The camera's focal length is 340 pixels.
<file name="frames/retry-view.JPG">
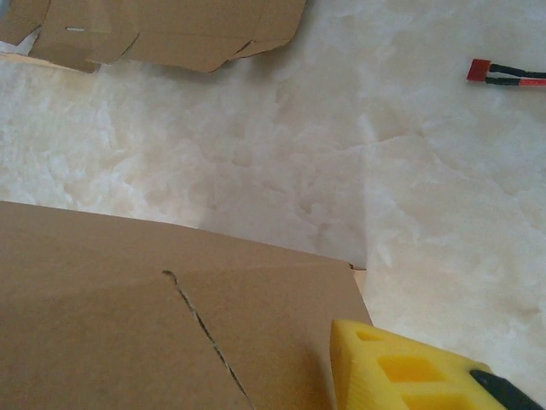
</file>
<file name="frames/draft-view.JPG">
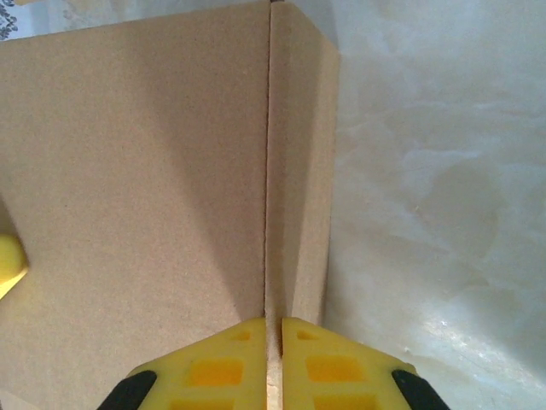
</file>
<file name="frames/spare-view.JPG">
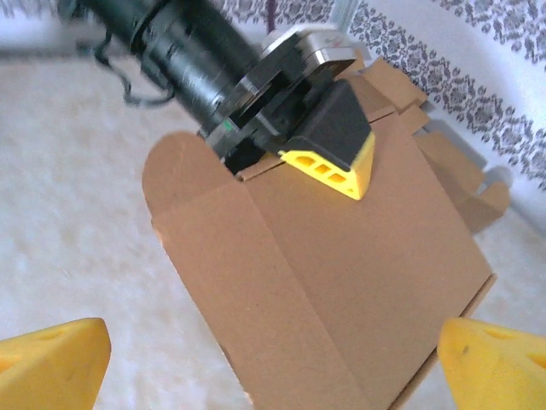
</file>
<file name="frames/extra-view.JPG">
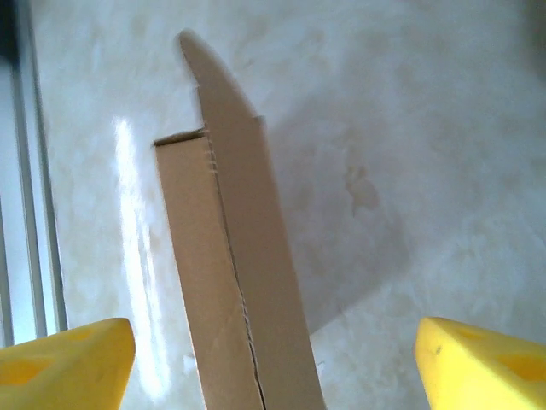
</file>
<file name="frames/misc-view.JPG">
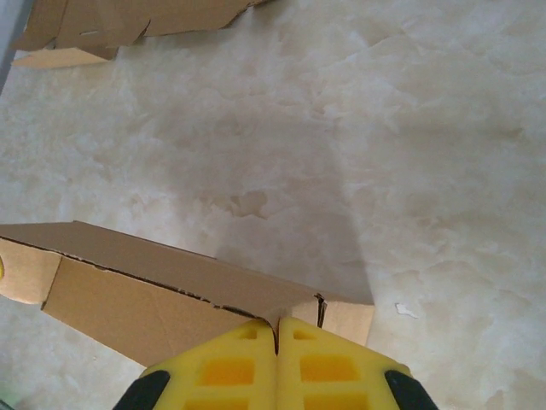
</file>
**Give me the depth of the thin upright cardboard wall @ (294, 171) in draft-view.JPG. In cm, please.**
about 9 cm

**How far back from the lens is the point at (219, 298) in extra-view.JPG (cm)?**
about 14 cm

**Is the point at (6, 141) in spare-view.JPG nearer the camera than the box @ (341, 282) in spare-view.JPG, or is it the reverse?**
the box @ (341, 282) in spare-view.JPG

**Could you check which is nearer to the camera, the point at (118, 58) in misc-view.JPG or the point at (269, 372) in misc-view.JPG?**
the point at (269, 372) in misc-view.JPG

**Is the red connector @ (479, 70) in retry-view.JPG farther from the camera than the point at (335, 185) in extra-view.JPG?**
no

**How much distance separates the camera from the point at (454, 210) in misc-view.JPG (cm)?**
about 25 cm

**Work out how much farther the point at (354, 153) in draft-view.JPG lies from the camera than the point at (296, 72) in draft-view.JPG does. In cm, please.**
about 4 cm

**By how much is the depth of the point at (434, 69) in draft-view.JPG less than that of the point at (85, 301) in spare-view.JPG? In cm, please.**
20 cm

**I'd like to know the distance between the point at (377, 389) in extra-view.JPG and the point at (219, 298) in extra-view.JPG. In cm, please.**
about 22 cm

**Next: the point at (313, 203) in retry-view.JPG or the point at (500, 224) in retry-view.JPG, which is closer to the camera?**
the point at (500, 224) in retry-view.JPG

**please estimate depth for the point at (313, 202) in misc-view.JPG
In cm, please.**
about 29 cm

